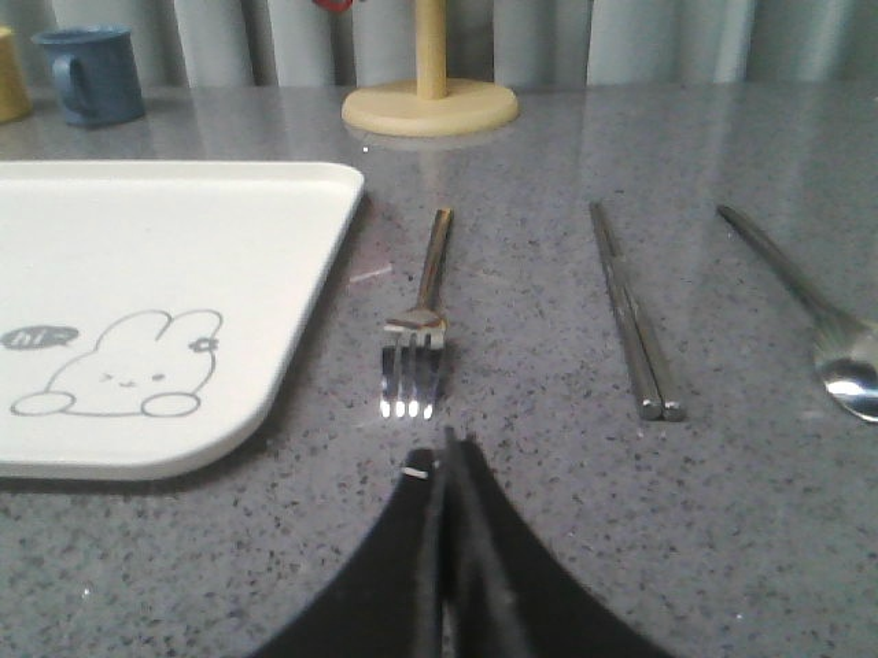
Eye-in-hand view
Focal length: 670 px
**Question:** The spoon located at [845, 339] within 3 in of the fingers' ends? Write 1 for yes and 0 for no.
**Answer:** 0

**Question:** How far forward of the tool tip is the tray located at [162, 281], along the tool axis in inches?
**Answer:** 8.1 in

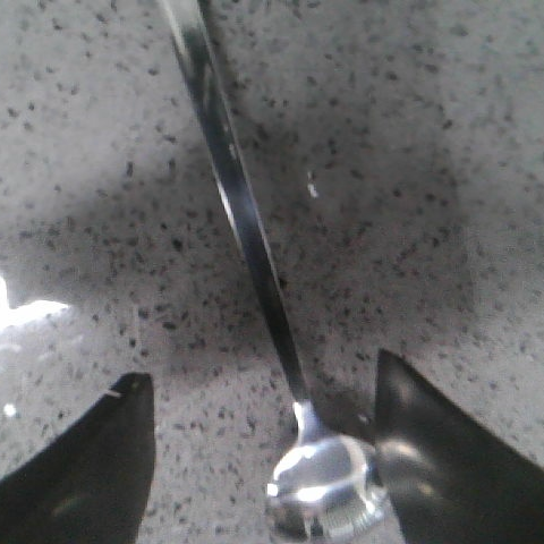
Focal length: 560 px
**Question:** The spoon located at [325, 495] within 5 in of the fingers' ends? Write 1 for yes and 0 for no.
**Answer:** 1

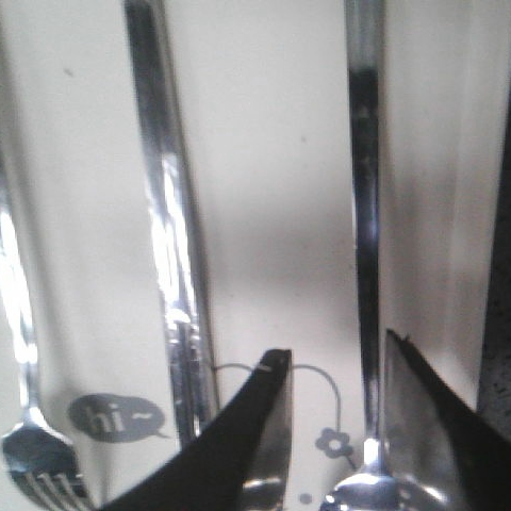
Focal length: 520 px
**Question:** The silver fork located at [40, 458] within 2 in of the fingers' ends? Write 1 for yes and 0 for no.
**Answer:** 0

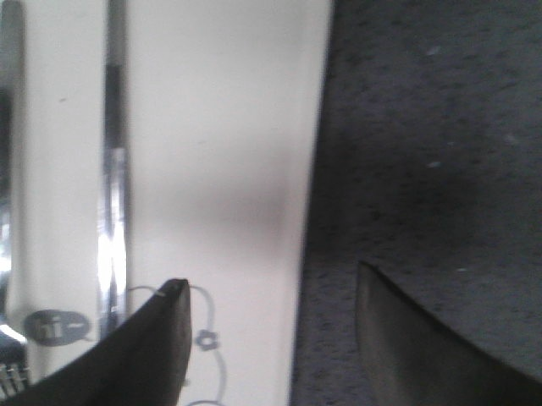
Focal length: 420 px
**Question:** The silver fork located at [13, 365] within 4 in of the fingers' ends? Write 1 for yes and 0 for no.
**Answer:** 0

